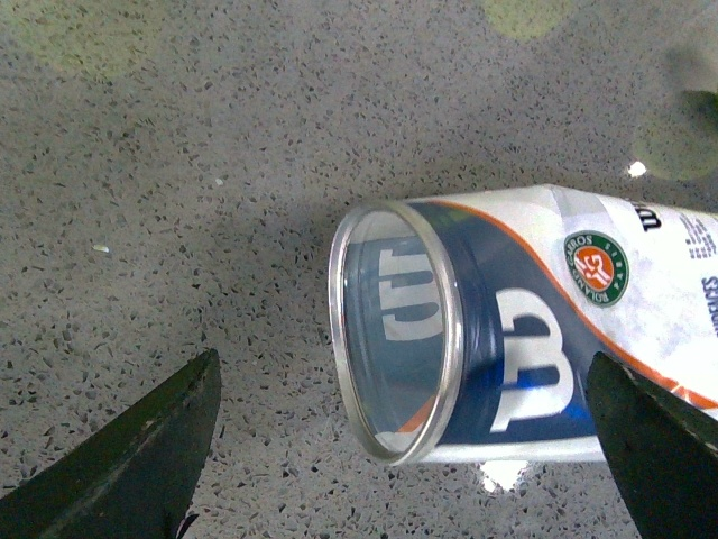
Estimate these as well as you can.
Question: how far left or right do the fingers have to go to be in line with the can near (477, 303)
[1] left: 21mm [2] right: 21mm
Answer: [2] right: 21mm

Question: Determine if the end effector, advanced 30mm along its pointing direction, would still be short of the can near (477, 303).
[1] No [2] Yes
Answer: [1] No

Question: Vertically, in the tool's frame, how far is it from the tool tip's line to the can near (477, 303)?
Answer: up: 8mm

